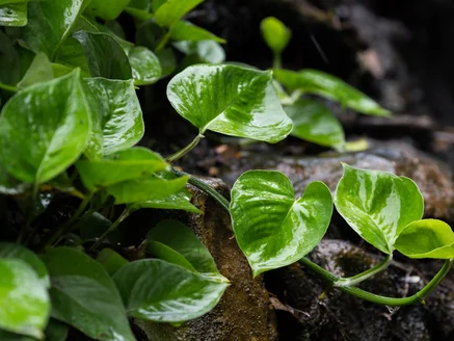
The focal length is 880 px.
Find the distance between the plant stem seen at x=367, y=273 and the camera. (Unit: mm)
525mm
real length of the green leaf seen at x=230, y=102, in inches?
3.1in
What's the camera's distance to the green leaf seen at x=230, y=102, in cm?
53.9cm
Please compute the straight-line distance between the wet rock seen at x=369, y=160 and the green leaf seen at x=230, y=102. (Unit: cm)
21.8cm
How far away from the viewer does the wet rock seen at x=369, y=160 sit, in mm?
728mm
